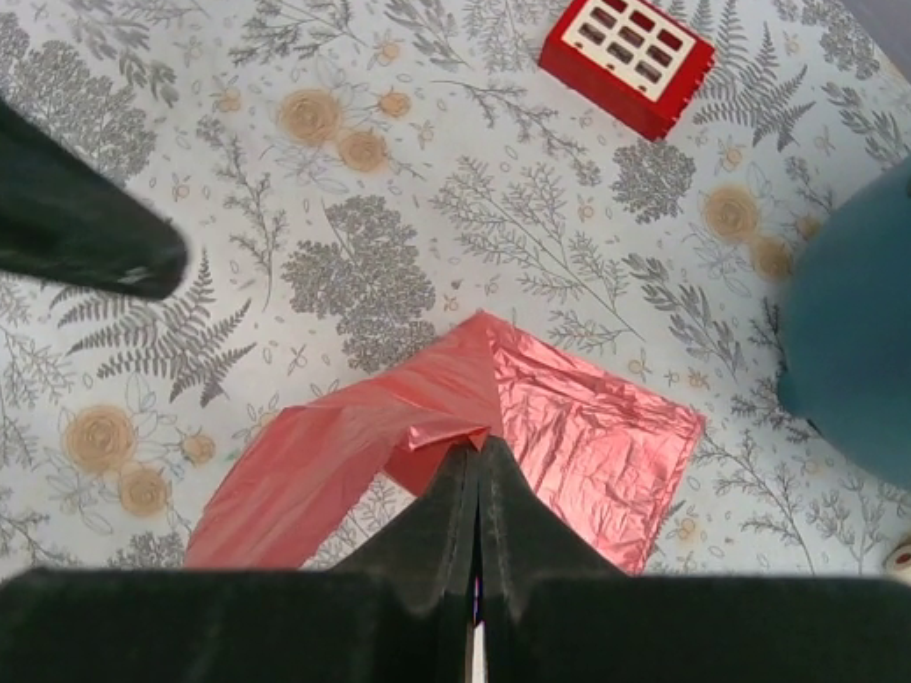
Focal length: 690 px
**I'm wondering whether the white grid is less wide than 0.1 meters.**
Yes

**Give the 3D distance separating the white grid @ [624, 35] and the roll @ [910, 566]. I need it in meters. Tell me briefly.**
Estimated: 0.383 meters.

